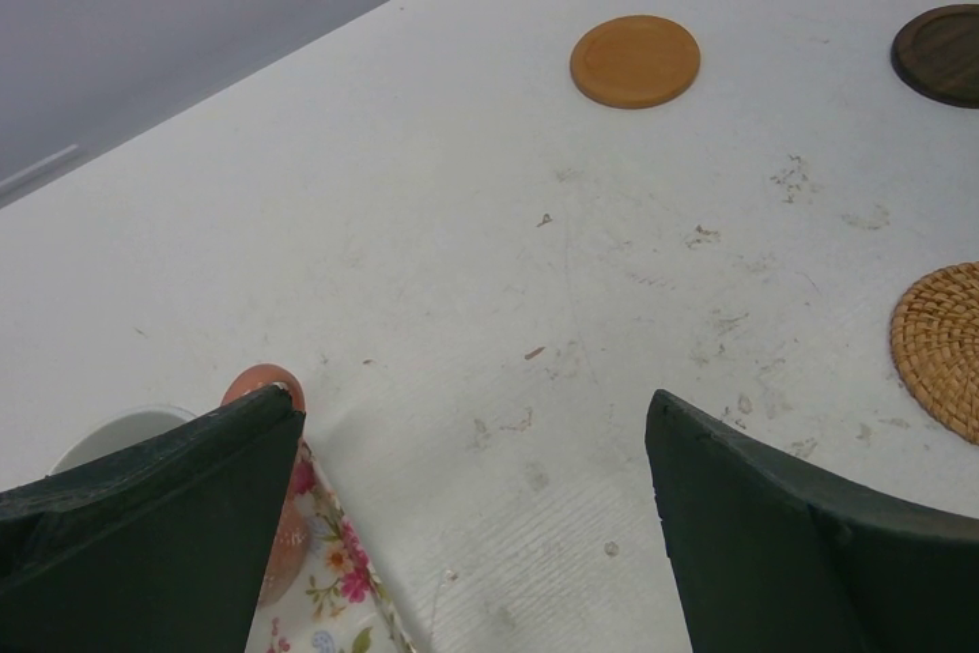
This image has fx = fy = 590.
Question: In a top-bottom mirrored copy of this photo, which side shows the floral-patterned tray seen at (x=335, y=615), right or left?
(A) left (B) right
Answer: A

Question: Placing a thin print of this photo face down on a lightbox and looking down through the paper, which side would the dark brown coaster seen at (x=975, y=55) appear on: right or left?
(A) right (B) left
Answer: B

Question: For the floral-patterned tray seen at (x=335, y=615) to come late in a sideways sweep across the picture, which side should the sweep start on, left or right?
(A) left (B) right
Answer: B

